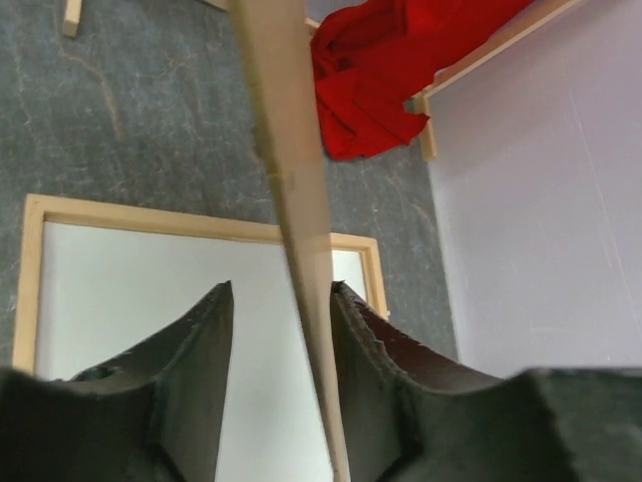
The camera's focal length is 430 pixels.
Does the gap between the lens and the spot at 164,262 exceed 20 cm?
yes
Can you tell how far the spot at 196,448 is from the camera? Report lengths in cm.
It's roughly 8.2 cm from the lens.
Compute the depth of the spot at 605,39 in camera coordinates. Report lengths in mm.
Somewhere near 636 mm.
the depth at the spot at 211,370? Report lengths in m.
Approximately 0.098 m.
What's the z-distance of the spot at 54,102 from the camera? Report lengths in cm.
Depth: 41.3 cm.
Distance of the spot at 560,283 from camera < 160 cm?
yes
